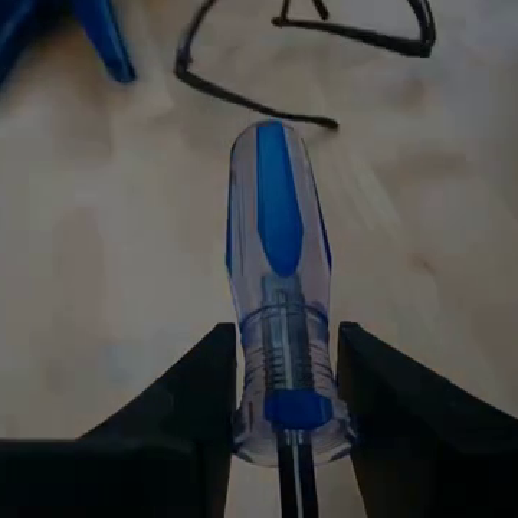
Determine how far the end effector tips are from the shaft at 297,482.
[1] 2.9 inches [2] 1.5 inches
2
